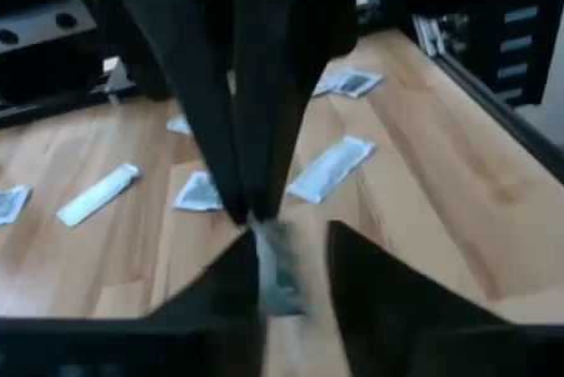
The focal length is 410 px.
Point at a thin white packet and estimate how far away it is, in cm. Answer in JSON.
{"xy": [314, 183], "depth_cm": 36.4}
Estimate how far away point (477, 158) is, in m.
0.344
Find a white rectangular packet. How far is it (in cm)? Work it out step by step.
Position in the image: (111, 185)
Edges: (62, 221), (135, 166)
Apparent span = √((135 − 62)² + (221 − 166)²) = 91 px
True span ≈ 9.2 cm
Depth = focal length × true span / apparent span = 410 × 9.2 / 91 = 41.5 cm
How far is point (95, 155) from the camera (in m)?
0.489
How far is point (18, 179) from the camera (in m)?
0.486
